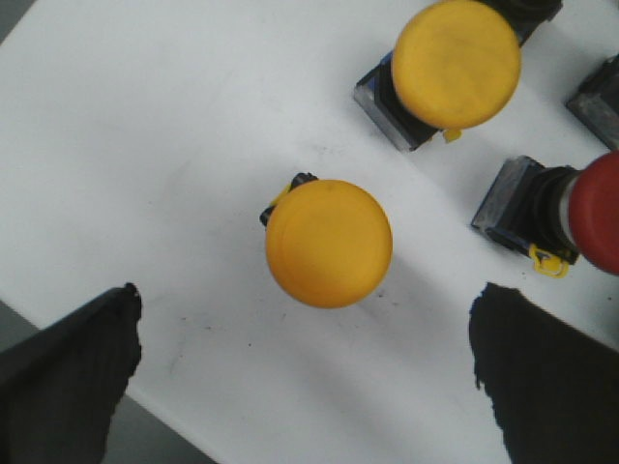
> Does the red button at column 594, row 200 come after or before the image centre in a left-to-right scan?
After.
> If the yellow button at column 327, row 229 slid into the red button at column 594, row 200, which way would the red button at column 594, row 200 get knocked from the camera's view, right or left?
Right.
